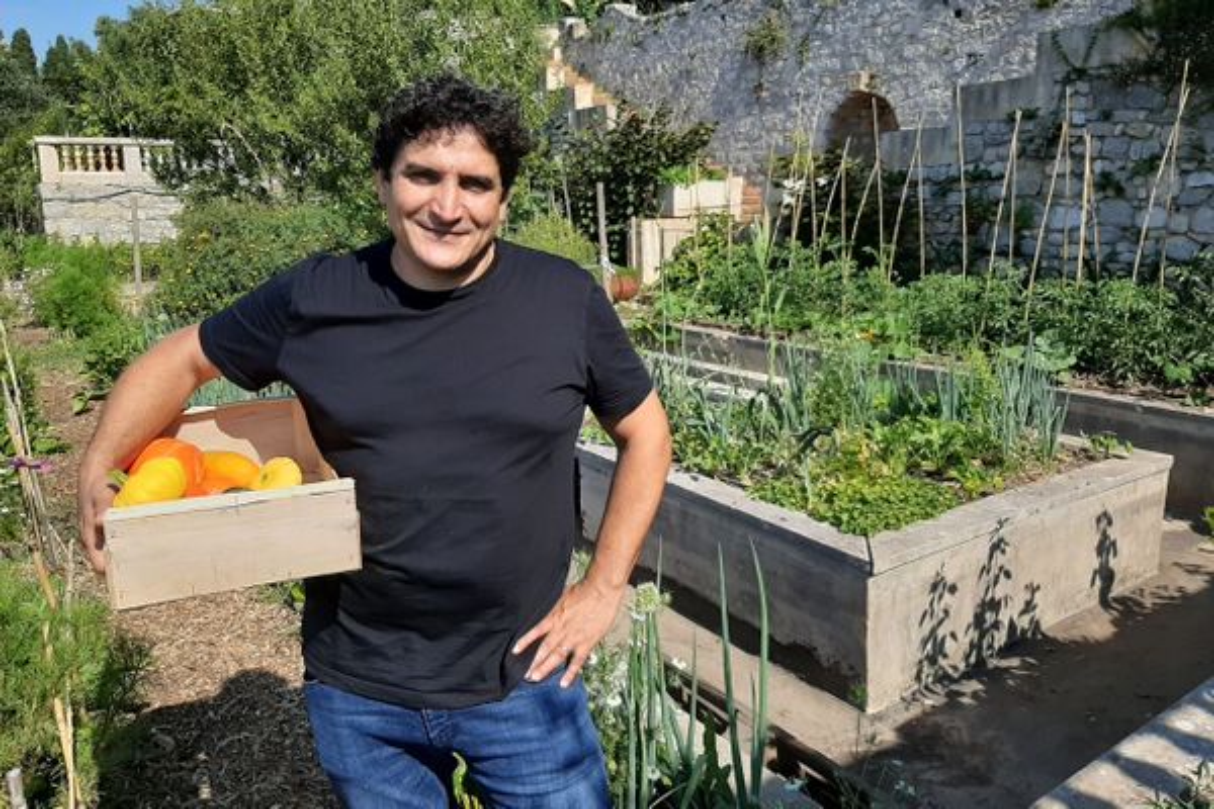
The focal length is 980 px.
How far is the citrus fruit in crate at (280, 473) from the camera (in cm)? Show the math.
Opposite edges: (251, 488), (302, 483)
Actual size ≈ 8.1 cm
Size in the image = √((302 - 251)² + (488 - 483)²) = 51 px
Depth = focal length · actual size / size in the image = 980 · 8.1 / 51 = 155.6 cm
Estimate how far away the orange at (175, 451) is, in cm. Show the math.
Opposite edges: (134, 458), (204, 476)
Actual size ≈ 11.5 cm
Size in the image = √((204 - 134)² + (476 - 458)²) = 72 px
Depth = focal length · actual size / size in the image = 980 · 11.5 / 72 = 156.5 cm
